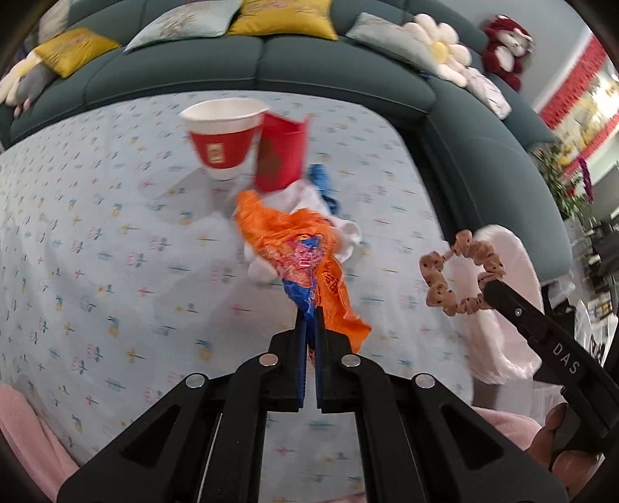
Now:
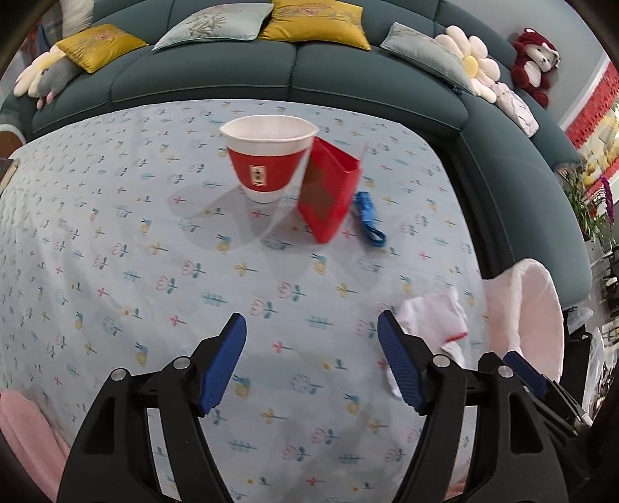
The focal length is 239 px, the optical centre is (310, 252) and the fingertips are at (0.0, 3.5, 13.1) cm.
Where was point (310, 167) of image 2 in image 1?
[263, 142]
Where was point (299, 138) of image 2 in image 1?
[251, 114]
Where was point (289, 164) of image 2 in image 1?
[243, 140]
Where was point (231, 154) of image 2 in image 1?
[193, 137]
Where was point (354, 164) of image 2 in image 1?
[296, 129]
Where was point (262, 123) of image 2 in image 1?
[219, 105]
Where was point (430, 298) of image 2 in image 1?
[388, 261]
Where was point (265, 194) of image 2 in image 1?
[224, 171]
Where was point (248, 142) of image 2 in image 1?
[205, 122]
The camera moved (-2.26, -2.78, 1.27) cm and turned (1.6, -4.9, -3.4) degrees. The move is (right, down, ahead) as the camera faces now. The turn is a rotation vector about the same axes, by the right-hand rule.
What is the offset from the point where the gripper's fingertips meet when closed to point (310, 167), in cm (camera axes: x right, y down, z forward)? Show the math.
Match in image 1: (263, 142)
Lens distortion: too large to triangulate
Estimated depth ≈ 20.5 cm
Right of the camera ≈ 0.0 cm
Down from the camera ≈ -7.6 cm
Offset = (right, down, depth) - fingertips = (0.0, -7.6, 20.5) - (0.0, 3.5, 13.1) = (0.0, -11.1, 7.4) cm
Would closing now pinch that exact spot? no
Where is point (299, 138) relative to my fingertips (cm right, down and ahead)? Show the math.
Match in image 1: (251, 114)
Lens distortion: too large to triangulate
Estimated depth ≈ 18.9 cm
Right of the camera ≈ -1.0 cm
Down from the camera ≈ -9.8 cm
Offset = (right, down, depth) - fingertips = (-1.0, -9.8, 18.9) - (0.0, 3.5, 13.1) = (-1.0, -13.3, 5.8) cm
Would closing now pinch that exact spot? no
